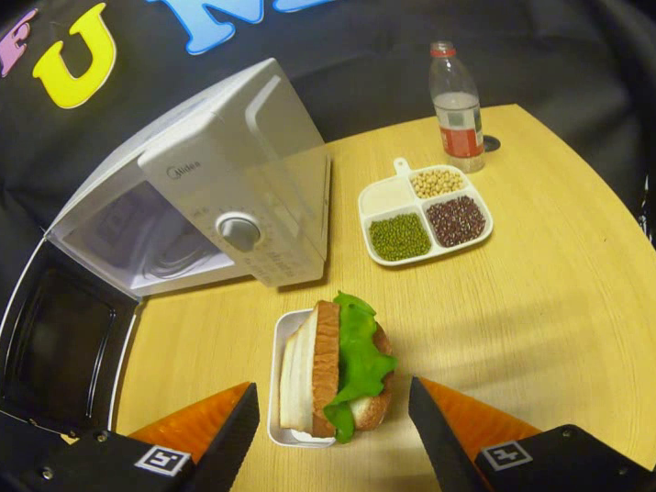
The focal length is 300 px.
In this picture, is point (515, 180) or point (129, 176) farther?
point (515, 180)

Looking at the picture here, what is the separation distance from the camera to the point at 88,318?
36.3cm

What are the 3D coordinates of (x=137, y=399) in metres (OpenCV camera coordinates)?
(-0.313, 0.277, 0.339)

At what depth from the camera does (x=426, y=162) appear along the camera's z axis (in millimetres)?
428

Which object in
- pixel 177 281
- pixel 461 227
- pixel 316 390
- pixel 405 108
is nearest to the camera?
pixel 316 390

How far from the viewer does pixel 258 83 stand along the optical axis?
0.297 m

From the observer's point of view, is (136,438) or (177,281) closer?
(136,438)

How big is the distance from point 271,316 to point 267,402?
125mm

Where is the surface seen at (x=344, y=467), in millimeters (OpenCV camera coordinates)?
(15, 232, 199)

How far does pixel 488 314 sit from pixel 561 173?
0.267 m

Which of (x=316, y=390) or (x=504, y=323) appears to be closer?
(x=316, y=390)

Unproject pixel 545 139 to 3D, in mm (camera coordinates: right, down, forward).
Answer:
(362, -211, 361)

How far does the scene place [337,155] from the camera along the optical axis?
539 mm

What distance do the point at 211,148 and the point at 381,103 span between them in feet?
1.478

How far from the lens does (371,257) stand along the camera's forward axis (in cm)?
35.2

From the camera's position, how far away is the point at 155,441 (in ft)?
0.231

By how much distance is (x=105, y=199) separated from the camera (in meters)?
0.266

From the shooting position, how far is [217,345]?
1.169 ft

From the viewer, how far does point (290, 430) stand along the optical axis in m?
0.239

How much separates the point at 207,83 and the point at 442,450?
27.06 inches

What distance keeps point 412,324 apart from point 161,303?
434mm

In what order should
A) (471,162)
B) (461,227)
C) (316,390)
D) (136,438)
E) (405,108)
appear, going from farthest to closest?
(405,108), (471,162), (461,227), (316,390), (136,438)

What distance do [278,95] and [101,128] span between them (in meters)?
0.514
